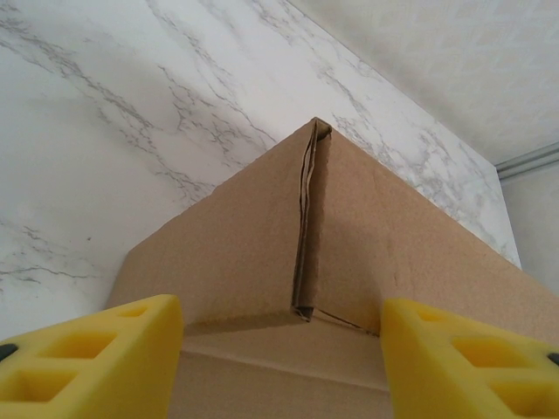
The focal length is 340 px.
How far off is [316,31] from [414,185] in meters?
0.24

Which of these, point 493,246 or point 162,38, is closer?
point 162,38

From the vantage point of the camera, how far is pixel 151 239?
6.95 inches

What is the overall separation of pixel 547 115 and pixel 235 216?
72.9 centimetres

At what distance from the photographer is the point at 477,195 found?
0.61m

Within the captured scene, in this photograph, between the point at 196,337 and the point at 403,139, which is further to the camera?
the point at 403,139

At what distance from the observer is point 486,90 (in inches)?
22.13

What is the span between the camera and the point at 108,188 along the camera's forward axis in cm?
20.8

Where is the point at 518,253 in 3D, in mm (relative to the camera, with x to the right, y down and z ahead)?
(500, 95, 705)

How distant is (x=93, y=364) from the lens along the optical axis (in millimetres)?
59

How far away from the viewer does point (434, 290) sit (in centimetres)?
10.7

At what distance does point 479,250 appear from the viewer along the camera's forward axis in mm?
138

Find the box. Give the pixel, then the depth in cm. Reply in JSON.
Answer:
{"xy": [349, 227], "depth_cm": 8.8}

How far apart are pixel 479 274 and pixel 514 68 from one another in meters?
0.54

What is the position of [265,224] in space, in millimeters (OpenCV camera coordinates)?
(-4, 5, 93)

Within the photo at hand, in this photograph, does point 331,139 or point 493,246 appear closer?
point 331,139

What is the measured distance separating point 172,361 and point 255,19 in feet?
1.16

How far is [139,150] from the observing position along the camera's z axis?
228mm
